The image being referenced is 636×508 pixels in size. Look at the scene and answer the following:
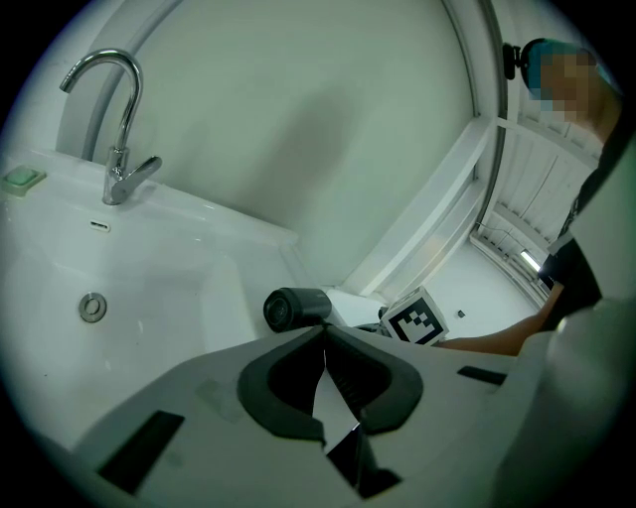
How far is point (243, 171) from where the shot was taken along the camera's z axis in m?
0.408

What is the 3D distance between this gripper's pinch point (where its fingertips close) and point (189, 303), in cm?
28.5

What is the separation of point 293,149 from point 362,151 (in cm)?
30.5

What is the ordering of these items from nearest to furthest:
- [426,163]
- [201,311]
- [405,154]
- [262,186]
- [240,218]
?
[201,311], [240,218], [262,186], [405,154], [426,163]

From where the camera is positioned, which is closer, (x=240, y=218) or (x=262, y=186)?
(x=240, y=218)

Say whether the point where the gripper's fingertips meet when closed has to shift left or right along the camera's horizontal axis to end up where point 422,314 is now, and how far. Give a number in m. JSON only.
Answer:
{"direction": "right", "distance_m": 0.115}

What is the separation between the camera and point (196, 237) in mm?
268

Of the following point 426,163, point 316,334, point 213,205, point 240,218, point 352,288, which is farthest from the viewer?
point 352,288

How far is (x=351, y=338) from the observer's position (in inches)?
3.20

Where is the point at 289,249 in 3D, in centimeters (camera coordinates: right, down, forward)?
(-9.8, -1.3, 48.8)

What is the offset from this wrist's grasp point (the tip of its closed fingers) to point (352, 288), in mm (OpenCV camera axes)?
(263, 234, 1090)

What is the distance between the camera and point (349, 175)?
1.995 ft

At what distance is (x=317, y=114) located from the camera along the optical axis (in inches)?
15.27

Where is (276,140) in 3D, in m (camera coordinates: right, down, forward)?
(-0.133, -0.354, 0.394)

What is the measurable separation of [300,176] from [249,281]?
1.362ft

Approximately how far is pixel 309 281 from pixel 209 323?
0.849 feet

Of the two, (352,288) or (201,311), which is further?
(352,288)

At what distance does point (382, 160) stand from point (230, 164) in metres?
0.656

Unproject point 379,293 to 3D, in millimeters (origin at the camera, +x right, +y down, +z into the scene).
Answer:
(821, 550, 1946)

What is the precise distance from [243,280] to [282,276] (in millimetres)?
112

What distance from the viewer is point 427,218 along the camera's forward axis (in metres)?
0.924

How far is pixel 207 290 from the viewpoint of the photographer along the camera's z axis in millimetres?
247

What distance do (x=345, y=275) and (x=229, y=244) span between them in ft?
3.265

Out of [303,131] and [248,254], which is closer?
[248,254]

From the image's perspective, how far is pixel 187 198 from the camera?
27.0 centimetres

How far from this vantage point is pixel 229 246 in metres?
0.332

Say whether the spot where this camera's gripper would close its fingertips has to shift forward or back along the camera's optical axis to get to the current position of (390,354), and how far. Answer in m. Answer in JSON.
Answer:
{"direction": "back", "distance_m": 0.051}
